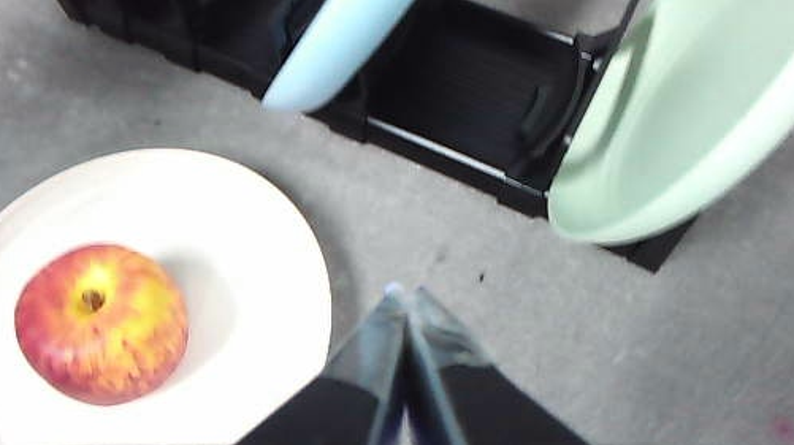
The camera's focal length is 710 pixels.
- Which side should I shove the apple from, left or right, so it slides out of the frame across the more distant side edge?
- Left.
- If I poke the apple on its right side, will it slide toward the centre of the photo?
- No.
